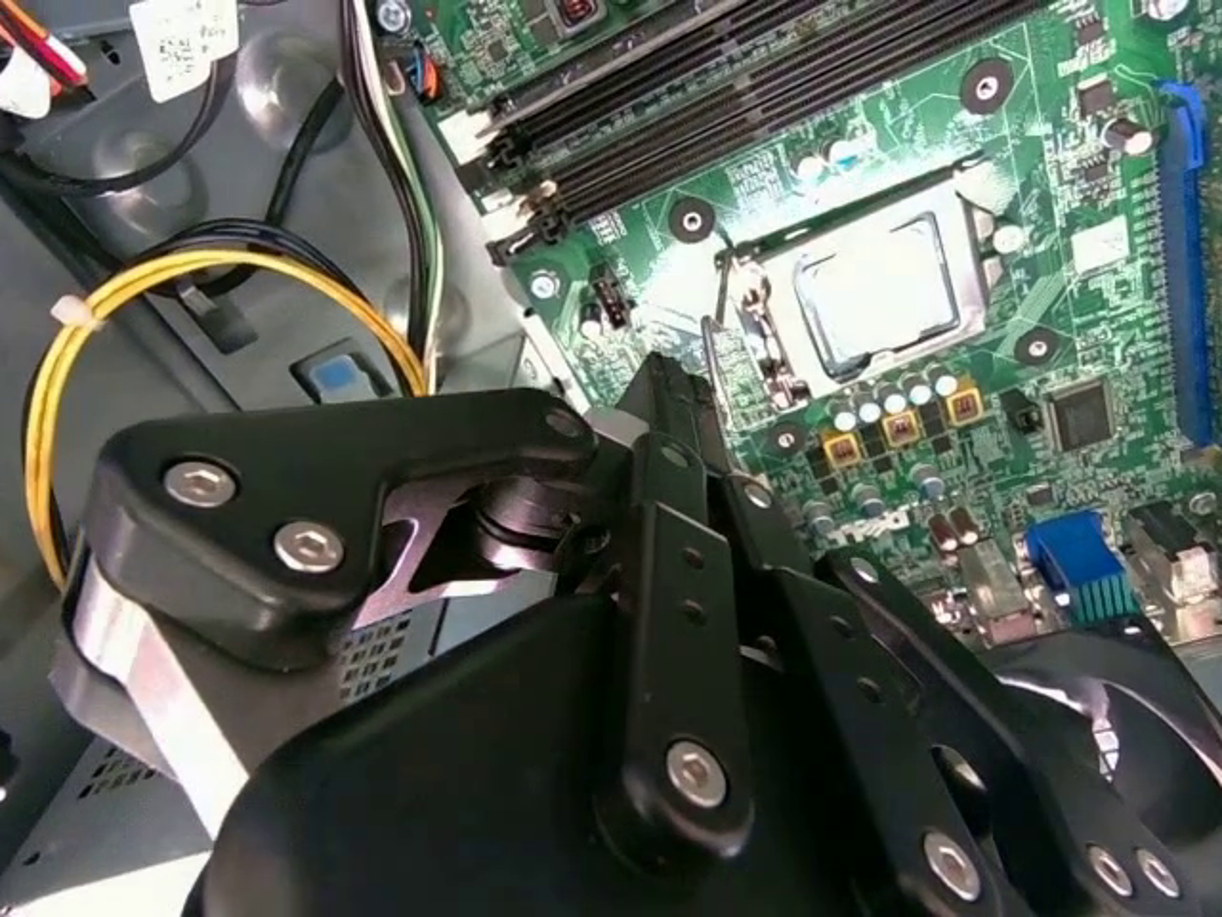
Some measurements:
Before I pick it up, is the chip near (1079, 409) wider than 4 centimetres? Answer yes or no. no
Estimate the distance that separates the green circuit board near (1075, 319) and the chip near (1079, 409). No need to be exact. 3 centimetres
